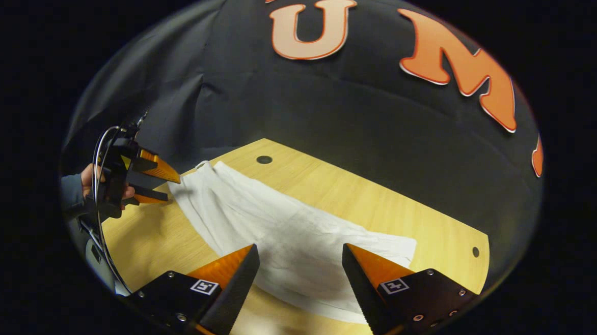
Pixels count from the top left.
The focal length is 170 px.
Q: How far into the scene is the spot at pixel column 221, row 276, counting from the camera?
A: Around 3.1 inches.
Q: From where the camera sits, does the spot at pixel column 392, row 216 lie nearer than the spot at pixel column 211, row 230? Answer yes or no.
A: No.
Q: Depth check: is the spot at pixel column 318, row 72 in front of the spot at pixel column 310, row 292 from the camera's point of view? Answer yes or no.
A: No.
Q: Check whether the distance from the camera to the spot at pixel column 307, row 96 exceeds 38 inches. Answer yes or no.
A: No.
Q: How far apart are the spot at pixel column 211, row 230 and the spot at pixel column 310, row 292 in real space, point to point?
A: Around 9.1 inches.
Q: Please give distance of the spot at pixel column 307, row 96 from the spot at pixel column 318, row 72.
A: Around 3.8 inches.
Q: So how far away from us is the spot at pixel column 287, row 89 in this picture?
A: Around 19.4 inches.
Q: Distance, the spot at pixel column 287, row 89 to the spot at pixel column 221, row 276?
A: Around 22.3 inches.
